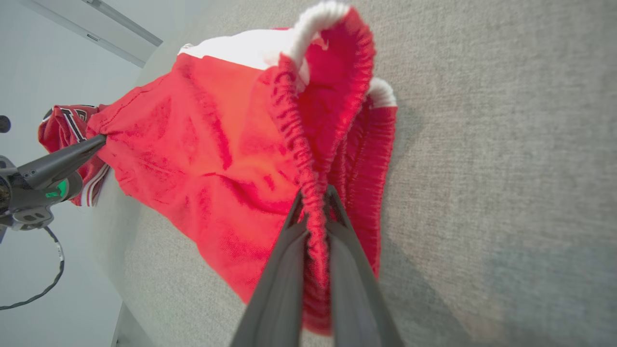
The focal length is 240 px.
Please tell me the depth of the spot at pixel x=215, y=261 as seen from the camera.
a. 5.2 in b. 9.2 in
a
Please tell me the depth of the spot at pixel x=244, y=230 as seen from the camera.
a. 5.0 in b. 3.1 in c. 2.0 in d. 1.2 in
a
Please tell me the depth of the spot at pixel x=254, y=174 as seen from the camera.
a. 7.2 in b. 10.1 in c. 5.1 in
c
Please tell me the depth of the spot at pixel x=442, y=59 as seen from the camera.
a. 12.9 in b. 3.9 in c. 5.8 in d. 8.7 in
b
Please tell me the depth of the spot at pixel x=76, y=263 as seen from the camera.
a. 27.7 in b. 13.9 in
a
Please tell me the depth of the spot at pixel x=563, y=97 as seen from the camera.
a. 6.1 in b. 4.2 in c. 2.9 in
c
